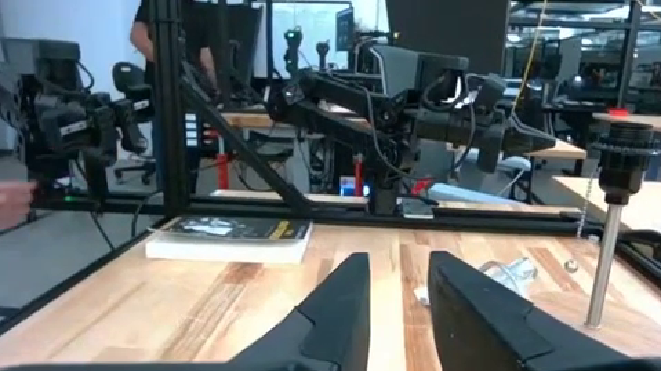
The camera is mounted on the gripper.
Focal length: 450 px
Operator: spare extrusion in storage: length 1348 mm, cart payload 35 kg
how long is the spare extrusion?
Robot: 1348 mm
Operator: Where's the point near column 628, row 151 relative to the claw, left or right?
Robot: right
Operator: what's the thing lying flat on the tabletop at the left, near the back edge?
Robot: a thick book
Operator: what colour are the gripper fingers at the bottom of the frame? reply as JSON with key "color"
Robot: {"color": "black"}
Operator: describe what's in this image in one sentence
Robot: A wooden workbench seen between two dark gripper fingers, with a book, some clear crumpled material and a metal rod with a black top on it, and black robot arms and a lab or office space behind.
Operator: What's the remaining forward stroke to the point near column 628, row 151? Give it in m.
Robot: 0.255
